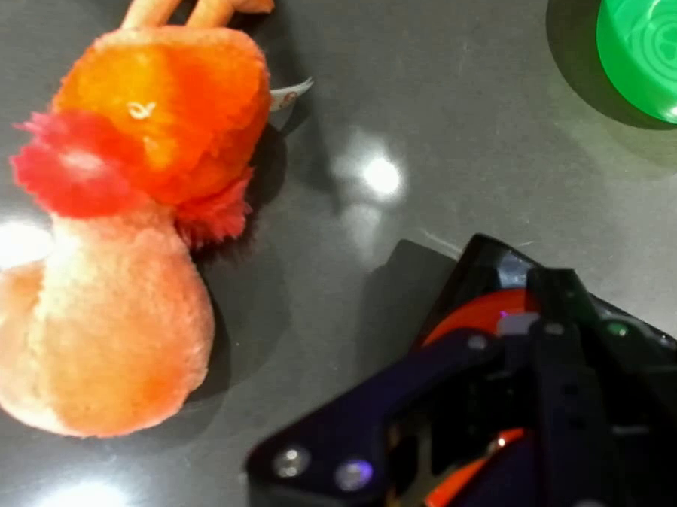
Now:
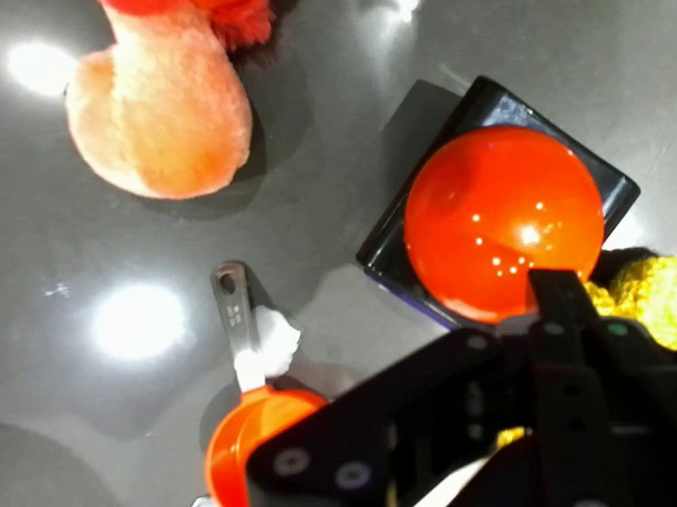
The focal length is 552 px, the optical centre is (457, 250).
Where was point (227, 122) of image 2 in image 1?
[181, 338]
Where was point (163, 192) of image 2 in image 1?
[87, 431]
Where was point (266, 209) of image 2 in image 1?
[224, 435]
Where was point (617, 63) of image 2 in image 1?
[632, 246]
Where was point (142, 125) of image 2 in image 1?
[67, 351]
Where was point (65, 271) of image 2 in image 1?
out of view
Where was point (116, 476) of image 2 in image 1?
out of view
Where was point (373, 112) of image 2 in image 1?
[361, 310]
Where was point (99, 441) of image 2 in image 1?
out of view
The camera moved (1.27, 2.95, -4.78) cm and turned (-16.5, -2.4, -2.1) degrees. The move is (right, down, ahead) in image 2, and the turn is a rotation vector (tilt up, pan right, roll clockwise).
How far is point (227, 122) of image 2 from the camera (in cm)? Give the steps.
Match in image 1: (181, 338)
Lens distortion: small
Corrected for the turn = (181, 338) rotated by (16.5, 2.4, 2.1) degrees = (210, 168)
Shift in y = 168 − 122 = 46 px
Pixels from centre = 168 − 250 = -82 px
Depth = (focal length × move down − pixels from centre × move ahead) ÷ shift = (552 × 2.95 − (-82) × (-4.78)) ÷ 46 = (1628.4 − 391.96) ÷ 46 = 1236.44 ÷ 46 = 26.9 cm
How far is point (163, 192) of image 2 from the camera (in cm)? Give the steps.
Match in image 1: (87, 431)
Lens distortion: small
Corrected for the turn = (87, 431) rotated by (16.5, 2.4, 2.1) degrees = (132, 251)
Shift in y = 251 − 192 = 59 px
Pixels from centre = 251 − 250 = 1 px
Depth = (focal length × move down − pixels from centre × move ahead) ÷ shift = (552 × 2.95 − 1 × (-4.78)) ÷ 59 = (1628.4 − (-4.78)) ÷ 59 = 1633.18 ÷ 59 = 27.7 cm
